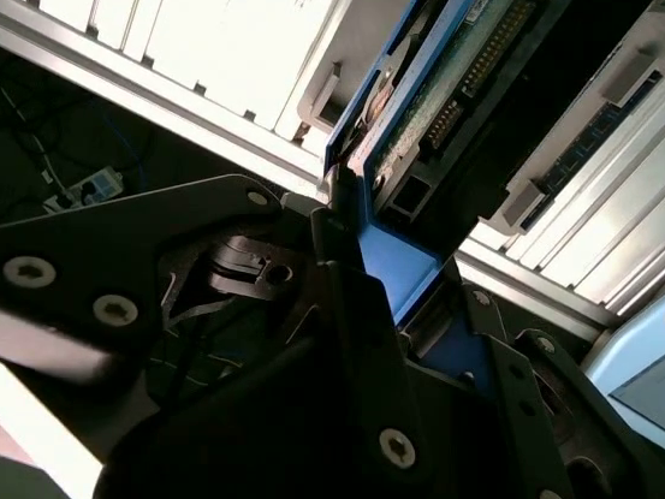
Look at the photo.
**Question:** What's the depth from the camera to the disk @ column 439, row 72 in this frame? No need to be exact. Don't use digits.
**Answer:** Five inches

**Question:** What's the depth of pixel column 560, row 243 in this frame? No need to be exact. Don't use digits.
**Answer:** Sixteen inches

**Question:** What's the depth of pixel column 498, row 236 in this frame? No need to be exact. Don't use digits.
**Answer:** Sixteen inches

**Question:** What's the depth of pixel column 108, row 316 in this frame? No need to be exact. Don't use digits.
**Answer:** Three inches

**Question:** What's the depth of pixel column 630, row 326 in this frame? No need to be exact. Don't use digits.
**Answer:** Sixteen inches

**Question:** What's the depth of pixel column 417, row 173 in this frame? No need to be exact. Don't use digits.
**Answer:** Five inches

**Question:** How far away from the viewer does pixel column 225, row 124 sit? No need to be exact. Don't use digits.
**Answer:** Fourteen inches

